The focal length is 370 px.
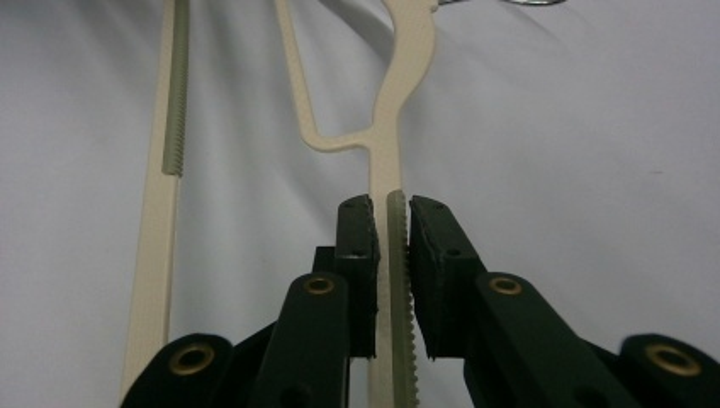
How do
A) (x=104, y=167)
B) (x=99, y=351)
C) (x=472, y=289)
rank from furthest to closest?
(x=104, y=167)
(x=99, y=351)
(x=472, y=289)

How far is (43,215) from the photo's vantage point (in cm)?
16.2

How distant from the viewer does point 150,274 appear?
3.71 inches

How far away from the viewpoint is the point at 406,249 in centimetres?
9.1

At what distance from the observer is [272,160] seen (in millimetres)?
174

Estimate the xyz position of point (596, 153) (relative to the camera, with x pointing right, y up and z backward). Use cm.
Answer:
(11.4, 2.4, -17.6)

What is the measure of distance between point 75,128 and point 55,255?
67 mm

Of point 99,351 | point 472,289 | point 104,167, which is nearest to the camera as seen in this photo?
point 472,289

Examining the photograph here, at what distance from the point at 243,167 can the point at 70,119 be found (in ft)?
0.314

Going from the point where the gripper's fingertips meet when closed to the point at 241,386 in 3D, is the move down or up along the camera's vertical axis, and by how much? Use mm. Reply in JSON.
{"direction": "down", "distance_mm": 22}

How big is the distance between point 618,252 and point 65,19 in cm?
31.6

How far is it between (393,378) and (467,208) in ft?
0.333

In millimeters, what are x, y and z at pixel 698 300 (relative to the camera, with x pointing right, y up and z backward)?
(135, -38, -146)

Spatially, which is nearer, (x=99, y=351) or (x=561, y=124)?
(x=99, y=351)

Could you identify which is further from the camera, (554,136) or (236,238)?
(554,136)

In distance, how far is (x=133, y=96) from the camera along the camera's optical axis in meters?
0.191

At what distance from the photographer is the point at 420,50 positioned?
14.3 cm

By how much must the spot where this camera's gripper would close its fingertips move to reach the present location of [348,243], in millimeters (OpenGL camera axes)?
(-11, -2, 33)

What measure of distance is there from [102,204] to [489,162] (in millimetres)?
178

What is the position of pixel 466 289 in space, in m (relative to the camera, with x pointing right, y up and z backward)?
(0.021, -0.017, -0.073)

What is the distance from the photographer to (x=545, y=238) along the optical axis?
0.516ft

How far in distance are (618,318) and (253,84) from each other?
197mm

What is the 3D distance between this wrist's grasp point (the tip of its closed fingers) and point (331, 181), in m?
0.063

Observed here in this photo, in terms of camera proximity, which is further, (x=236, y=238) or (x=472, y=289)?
(x=236, y=238)

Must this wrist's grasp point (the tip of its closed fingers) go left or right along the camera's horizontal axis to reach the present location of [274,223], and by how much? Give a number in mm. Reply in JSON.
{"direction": "left", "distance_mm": 46}

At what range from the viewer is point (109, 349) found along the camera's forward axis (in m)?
0.138

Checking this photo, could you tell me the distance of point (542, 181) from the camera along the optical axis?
0.169 meters
